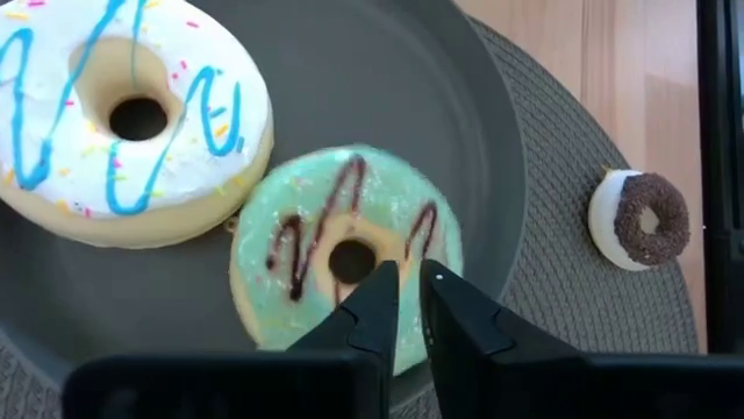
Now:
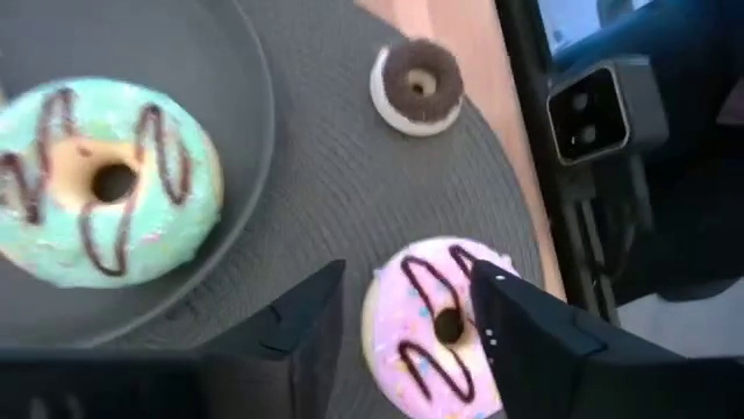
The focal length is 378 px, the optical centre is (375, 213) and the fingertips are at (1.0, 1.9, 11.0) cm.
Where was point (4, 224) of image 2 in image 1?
[266, 291]
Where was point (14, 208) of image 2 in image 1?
[280, 277]
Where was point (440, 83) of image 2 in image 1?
[664, 226]
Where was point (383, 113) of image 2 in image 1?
[598, 239]
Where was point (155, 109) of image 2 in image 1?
[434, 208]
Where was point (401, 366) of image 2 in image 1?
out of view
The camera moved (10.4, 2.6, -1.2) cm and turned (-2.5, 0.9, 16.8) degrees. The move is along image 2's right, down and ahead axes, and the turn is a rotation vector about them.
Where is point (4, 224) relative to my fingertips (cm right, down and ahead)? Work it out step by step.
Same point in image 1: (266, 291)
Lens distortion: small
Without the rotation = (266, 291) rotated by (2.5, -0.9, -16.8) degrees = (285, 303)
Parallax in x = 285 - 4 = 281 px
Pixels from centre = 285 - 375 = -90 px
Depth = (focal length * move right - pixels from centre * move ahead) / parallax = (378 * 10.4 - (-90) * (-1.2)) / 281 = (3931.2 - 108) / 281 = 3823.2 / 281 = 13.6 cm
Right of the camera ~ -13.5 cm
Down from the camera ~ 0.4 cm
From the fingertips = (right, down, depth) - fingertips = (-13.5, 0.4, 13.6) - (1.0, 1.9, 11.0) = (-14.5, -1.5, 2.6) cm
Would the fingertips close on that exact spot? no
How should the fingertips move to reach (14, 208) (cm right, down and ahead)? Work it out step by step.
Same point in image 1: (280, 277)
Lens distortion: small
Without the rotation = (280, 277) rotated by (2.5, -0.9, -16.8) degrees = (295, 286)
Parallax in x = 295 - 14 = 281 px
Pixels from centre = 295 - 375 = -80 px
Depth = (focal length * move right - pixels from centre * move ahead) / parallax = (378 * 10.4 - (-80) * (-1.2)) / 281 = (3931.2 - 96) / 281 = 3835.2 / 281 = 13.6 cm
Right of the camera ~ -13.2 cm
Down from the camera ~ -0.2 cm
From the fingertips = (right, down, depth) - fingertips = (-13.2, -0.2, 13.6) - (1.0, 1.9, 11.0) = (-14.2, -2.1, 2.6) cm
Would the fingertips close on that exact spot? no
